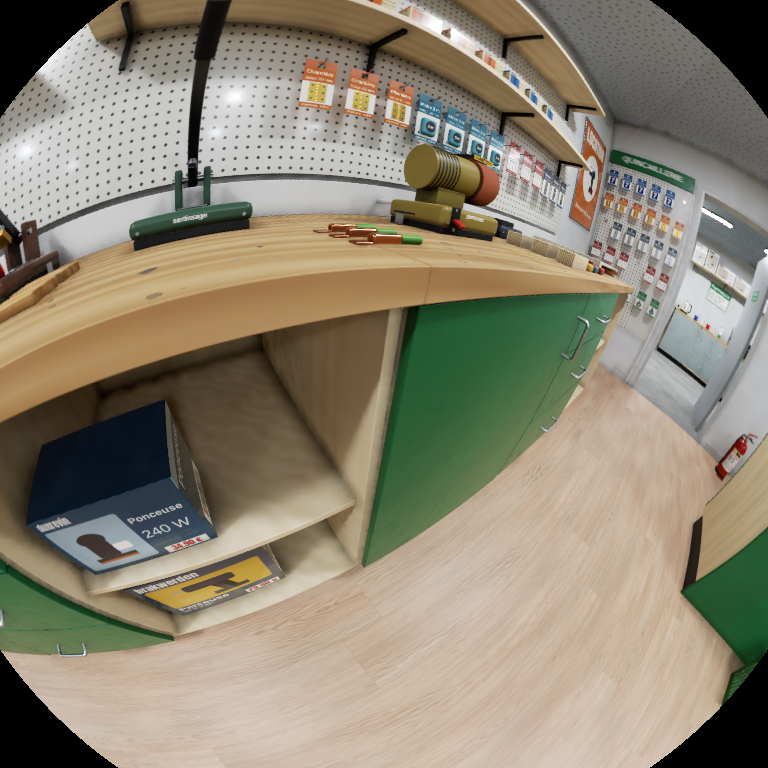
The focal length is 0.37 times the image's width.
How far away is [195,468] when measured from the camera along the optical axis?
42.2cm

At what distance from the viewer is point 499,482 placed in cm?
108.8

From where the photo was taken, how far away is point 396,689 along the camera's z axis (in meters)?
0.44

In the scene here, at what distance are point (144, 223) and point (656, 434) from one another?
2.83 metres

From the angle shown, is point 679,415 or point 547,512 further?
point 679,415

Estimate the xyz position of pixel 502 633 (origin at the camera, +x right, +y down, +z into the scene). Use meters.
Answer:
(0.372, 0.784, 0.581)

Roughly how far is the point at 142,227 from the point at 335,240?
29.6 cm

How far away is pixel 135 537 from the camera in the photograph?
0.25 meters

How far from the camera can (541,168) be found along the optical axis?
95.1 cm

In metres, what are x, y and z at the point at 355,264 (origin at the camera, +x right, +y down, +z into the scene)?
(-0.020, -0.083, 0.184)

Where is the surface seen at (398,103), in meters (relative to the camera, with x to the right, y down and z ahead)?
(0.041, -0.793, 0.513)

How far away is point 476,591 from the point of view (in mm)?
710

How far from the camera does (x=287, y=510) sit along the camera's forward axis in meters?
0.43

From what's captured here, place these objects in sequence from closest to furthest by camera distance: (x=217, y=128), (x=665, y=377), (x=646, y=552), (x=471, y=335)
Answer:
(x=471, y=335), (x=217, y=128), (x=646, y=552), (x=665, y=377)

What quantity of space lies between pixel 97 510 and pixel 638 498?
6.484ft

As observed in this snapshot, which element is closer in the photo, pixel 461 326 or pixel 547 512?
pixel 461 326

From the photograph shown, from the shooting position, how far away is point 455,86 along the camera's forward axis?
57.8 cm

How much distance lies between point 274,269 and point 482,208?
4.006 ft

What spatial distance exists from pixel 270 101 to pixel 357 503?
950mm

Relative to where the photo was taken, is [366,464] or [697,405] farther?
[697,405]

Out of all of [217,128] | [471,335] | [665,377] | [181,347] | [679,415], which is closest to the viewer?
[181,347]

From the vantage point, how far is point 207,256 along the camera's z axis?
0.19 metres

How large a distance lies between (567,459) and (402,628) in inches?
44.80
